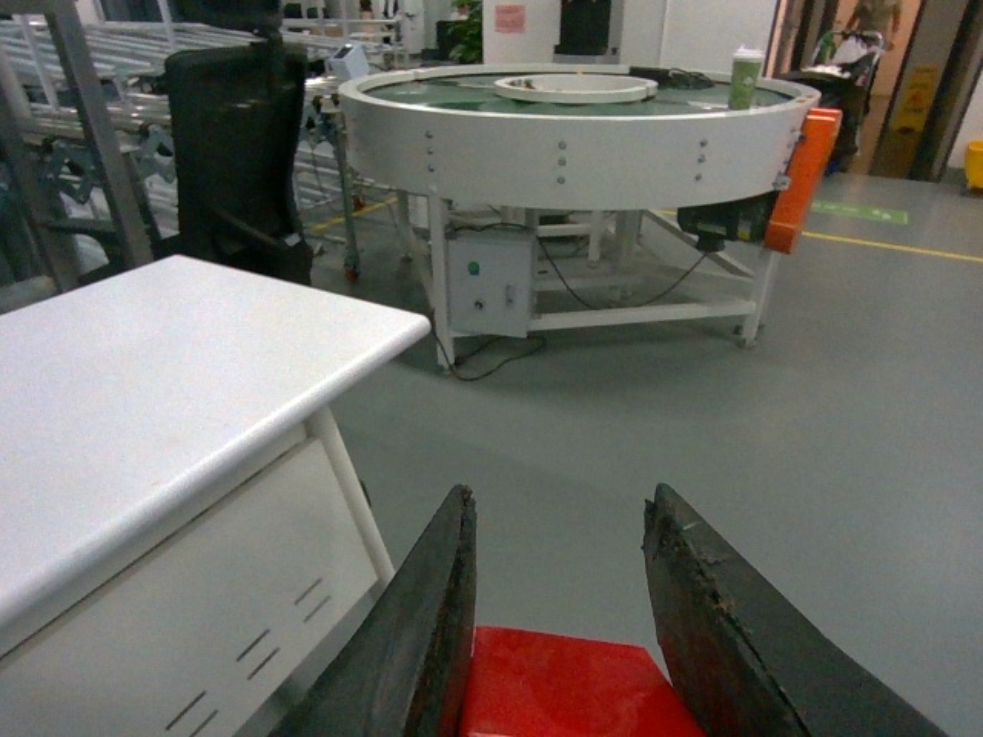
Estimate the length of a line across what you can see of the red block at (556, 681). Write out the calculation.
True size ≈ 2.6 cm
Edge pixels: (467, 681), (668, 681)
Apparent size = 668 - 467 = 201 px
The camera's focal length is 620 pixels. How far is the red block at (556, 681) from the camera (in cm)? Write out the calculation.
Depth = focal length × true size / apparent size = 620 × 2.6 / 201 = 8.0 cm
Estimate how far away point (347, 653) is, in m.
0.066
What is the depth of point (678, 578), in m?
0.089
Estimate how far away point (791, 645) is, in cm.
6.5
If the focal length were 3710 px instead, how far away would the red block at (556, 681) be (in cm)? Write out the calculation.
Depth = focal length × true size / apparent size = 3710 × 2.6 / 201 = 48.0 cm
